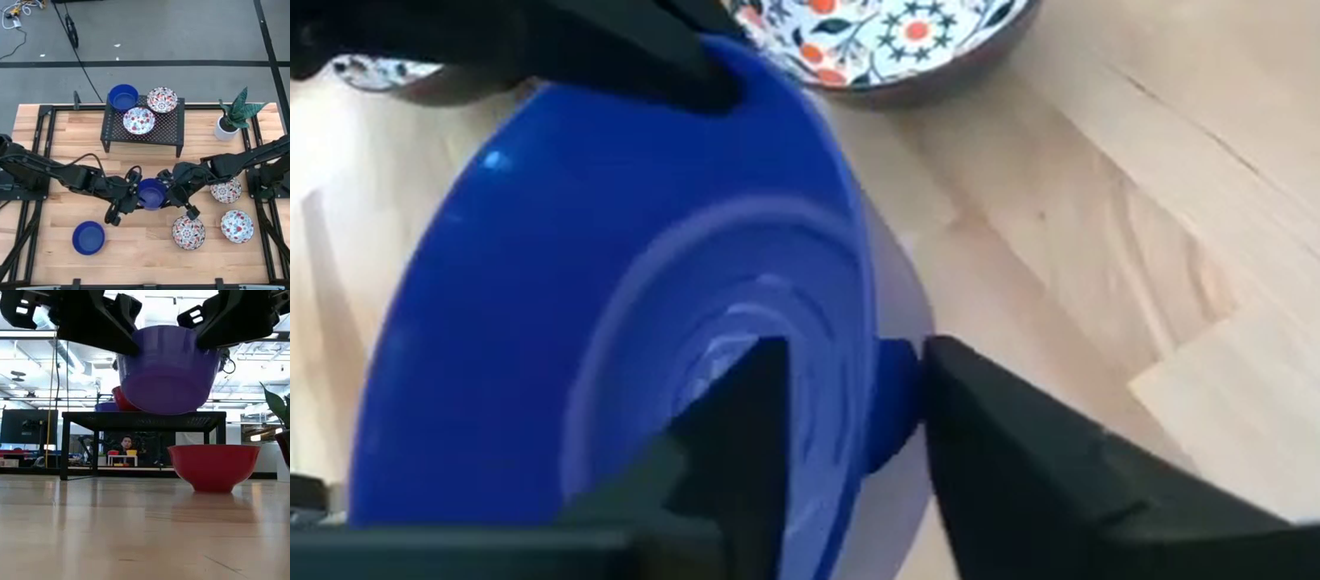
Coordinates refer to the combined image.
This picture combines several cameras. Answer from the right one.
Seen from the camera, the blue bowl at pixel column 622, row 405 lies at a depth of 0.17 meters.
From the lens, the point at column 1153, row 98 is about 0.27 meters away.
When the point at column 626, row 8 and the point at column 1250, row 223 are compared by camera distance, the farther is the point at column 1250, row 223.
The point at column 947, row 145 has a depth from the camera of 0.29 meters.
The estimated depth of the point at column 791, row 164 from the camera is 0.15 meters.
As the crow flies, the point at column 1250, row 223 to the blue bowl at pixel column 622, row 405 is 0.20 meters.
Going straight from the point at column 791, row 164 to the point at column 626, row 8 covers 0.04 meters.
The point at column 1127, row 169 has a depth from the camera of 0.26 meters.
